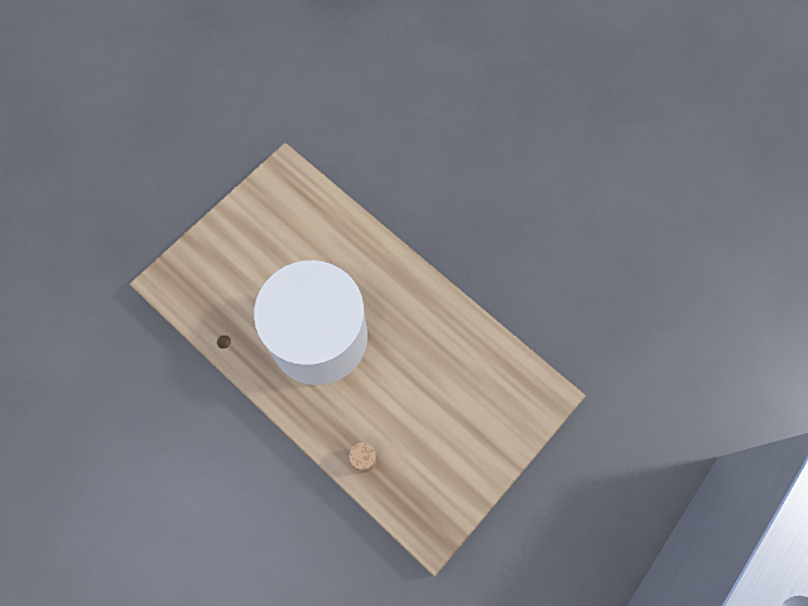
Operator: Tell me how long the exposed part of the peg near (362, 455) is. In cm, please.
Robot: 1.2
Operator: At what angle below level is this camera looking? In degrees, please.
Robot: 72
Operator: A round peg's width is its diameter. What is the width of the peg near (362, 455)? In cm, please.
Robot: 0.9
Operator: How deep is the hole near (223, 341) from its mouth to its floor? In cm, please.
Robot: 0.7
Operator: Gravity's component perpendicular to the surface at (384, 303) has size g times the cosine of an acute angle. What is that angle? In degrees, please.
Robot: 0
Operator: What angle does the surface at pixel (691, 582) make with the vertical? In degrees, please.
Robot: 0
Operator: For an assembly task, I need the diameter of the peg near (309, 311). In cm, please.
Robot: 3.6
